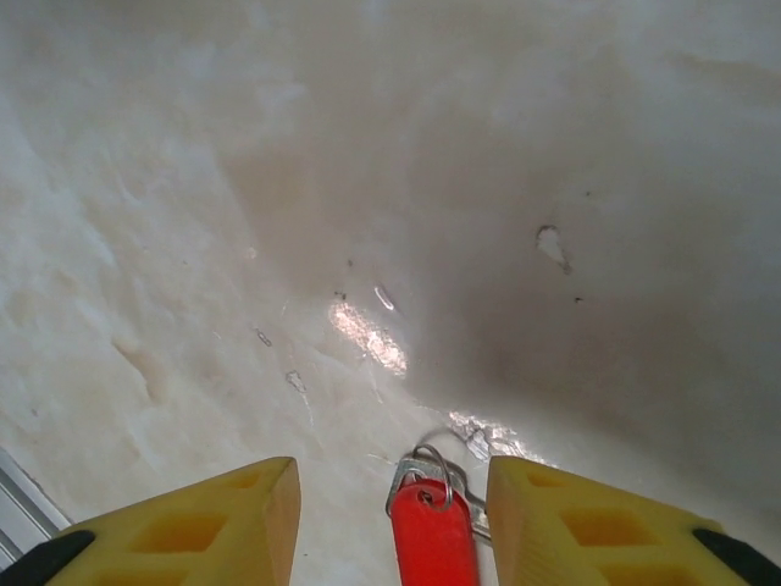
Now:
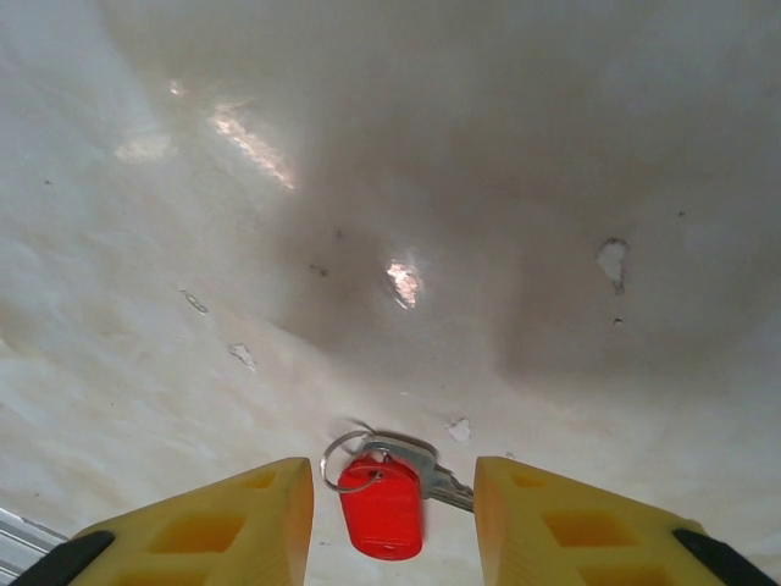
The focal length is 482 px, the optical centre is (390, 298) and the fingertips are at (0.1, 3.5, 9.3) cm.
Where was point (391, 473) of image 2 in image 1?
[422, 494]
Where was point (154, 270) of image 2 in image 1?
[237, 314]
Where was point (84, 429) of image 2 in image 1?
[188, 474]
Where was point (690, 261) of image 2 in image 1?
[614, 232]
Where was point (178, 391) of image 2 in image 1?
[252, 425]
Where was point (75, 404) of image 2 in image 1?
[183, 448]
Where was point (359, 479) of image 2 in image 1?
[396, 505]
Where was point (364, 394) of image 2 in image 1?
[389, 411]
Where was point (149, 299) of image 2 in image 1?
[235, 340]
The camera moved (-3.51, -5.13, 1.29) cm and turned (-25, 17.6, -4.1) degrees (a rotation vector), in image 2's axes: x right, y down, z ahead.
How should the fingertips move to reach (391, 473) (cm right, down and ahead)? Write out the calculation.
Same point in image 1: (422, 494)
Lens distortion: small
Corrected for the turn = (422, 494) rotated by (25, -17.6, 4.1) degrees = (266, 271)
Disparity in y = 271 - 473 = -202 px
Pixels from centre = 271 - 298 = -27 px
Depth = (focal length × move down - pixels from centre × move ahead) / disparity = (482 × (-5.13) - (-27) × 1.29) / (-202) = (-2472.66 - (-34.83)) / (-202) = -2437.83 / (-202) = 12.1 cm
Right of the camera = (x - centre x) × depth / focal length = (391 - 390) × 12.1 / 482 = 0.0 cm
Down from the camera = (y - centre y) × depth / focal length = (473 - 298) × 12.1 / 482 = 4.4 cm
From the fingertips = (right, down, depth) - fingertips = (0.0, 4.4, 12.1) - (0.1, 3.5, 9.3) = (-0.1, 0.9, 2.8) cm
Would closing now pinch that exact spot? no
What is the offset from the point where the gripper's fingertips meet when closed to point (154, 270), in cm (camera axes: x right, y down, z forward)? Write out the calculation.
Same point in image 1: (237, 314)
Lens distortion: small
Corrected for the turn = (237, 314) rotated by (25, -17.6, 4.1) degrees = (28, 52)
Disparity in y = 52 - 270 = -218 px
Pixels from centre = 52 - 298 = -246 px
Depth = (focal length × move down - pixels from centre × move ahead) / disparity = (482 × (-5.13) - (-246) × 1.29) / (-218) = (-2472.66 - (-317.34)) / (-218) = -2155.32 / (-218) = 9.9 cm
Right of the camera = (x - centre x) × depth / focal length = (154 - 390) × 9.9 / 482 = -4.8 cm
Down from the camera = (y - centre y) × depth / focal length = (270 - 298) × 9.9 / 482 = -0.6 cm
From the fingertips = (right, down, depth) - fingertips = (-4.8, -0.6, 9.9) - (0.1, 3.5, 9.3) = (-4.9, -4.1, 0.6) cm
Would closing now pinch that exact spot? no
